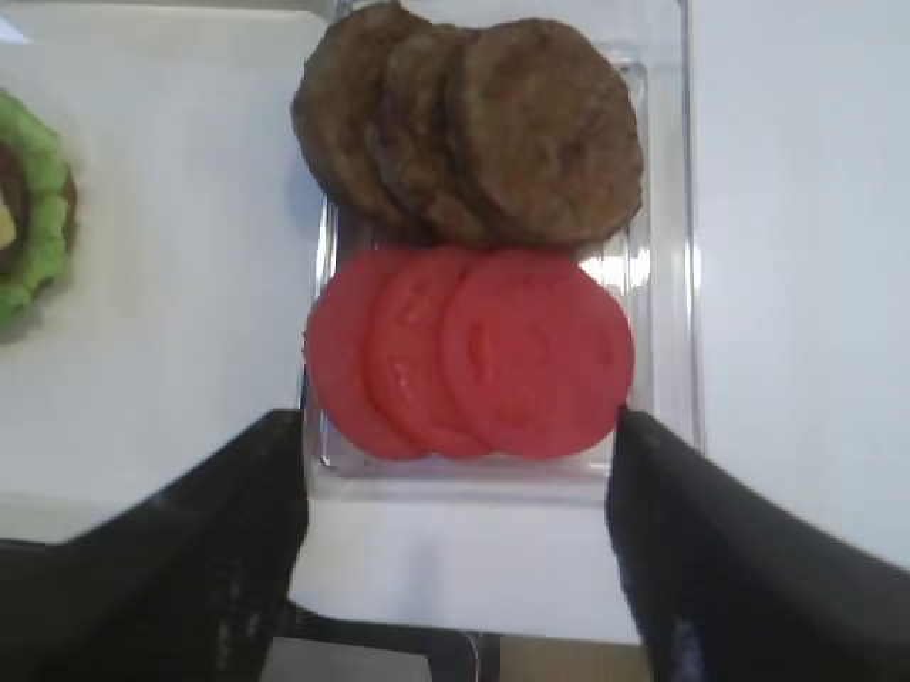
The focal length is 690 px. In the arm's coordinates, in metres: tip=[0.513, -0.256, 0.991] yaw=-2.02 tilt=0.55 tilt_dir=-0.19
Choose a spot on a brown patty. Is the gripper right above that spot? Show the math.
Brown patty: at (542, 117)
Spot straight below the gripper: (509, 441)
Error right in the picture: about 0.012 m
Error up in the picture: about 0.121 m
Picture right, in the arm's axes = (cos(yaw), sin(yaw)) = (cos(-2.02), sin(-2.02)) = (-0.434, -0.901)
Picture up, in the arm's axes = (-sin(yaw), cos(yaw)) = (0.901, -0.434)
Move = error right * picture right + error up * picture up = 0.012 * (-0.434, -0.901) + 0.121 * (0.901, -0.434) = (0.104, -0.063) m
Goal = tip + move = (0.513, -0.256) + (0.104, -0.063) = (0.617, -0.319) m
Distance to move = sqrt(0.104^2 + (-0.063)^2) = 0.122 m
Lined up (within 0.02 m)? 0.122 >= 0.02, so no
